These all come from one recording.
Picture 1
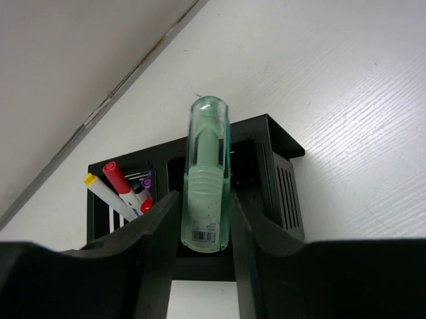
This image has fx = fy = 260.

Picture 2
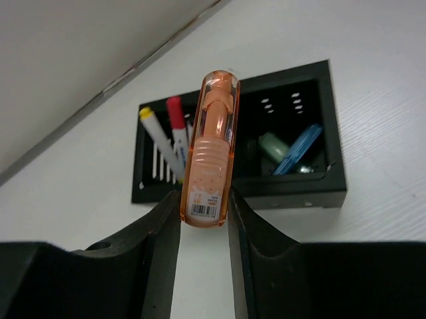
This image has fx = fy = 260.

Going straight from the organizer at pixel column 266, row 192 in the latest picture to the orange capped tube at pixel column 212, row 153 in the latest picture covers 78 mm.
